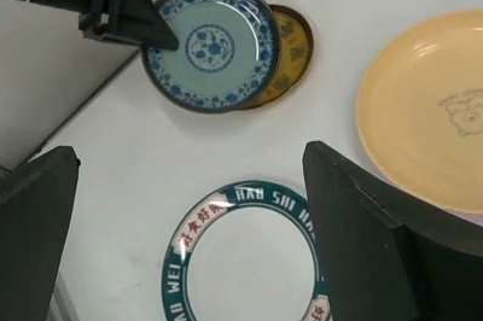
The forward offset of the teal plate at 221,66 from the gripper's fingertips along the approach axis is 268 millimeters.
For the fingers to line up with the yellow-tan plate at 473,103, the hand should shift 247 millimeters right.
The fingertips would come level with the yellow-tan plate at 473,103 after a forward move of 184 millimeters.
